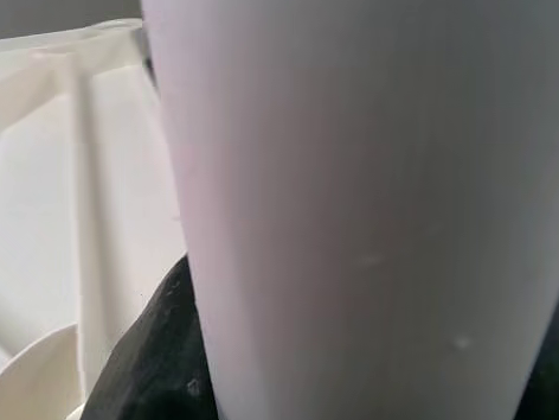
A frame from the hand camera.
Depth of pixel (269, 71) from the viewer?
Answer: 2 inches
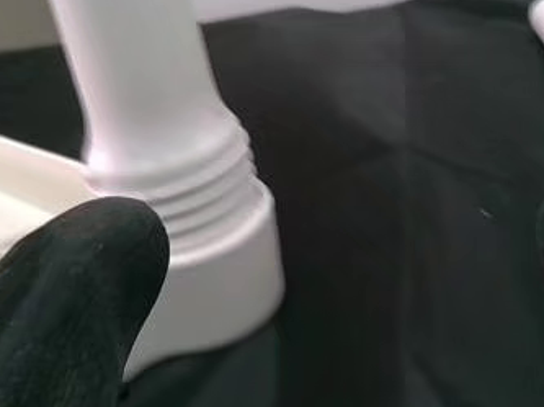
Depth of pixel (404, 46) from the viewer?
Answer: 19 inches
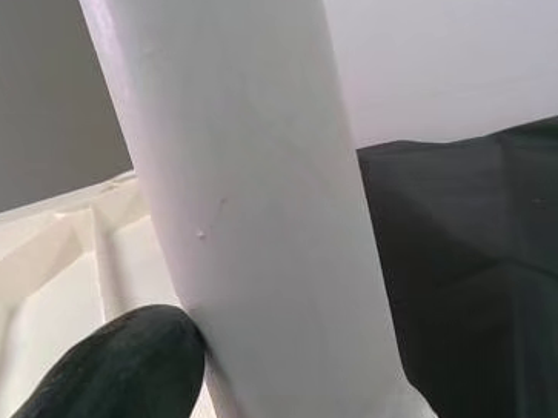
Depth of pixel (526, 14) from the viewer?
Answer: 19 inches
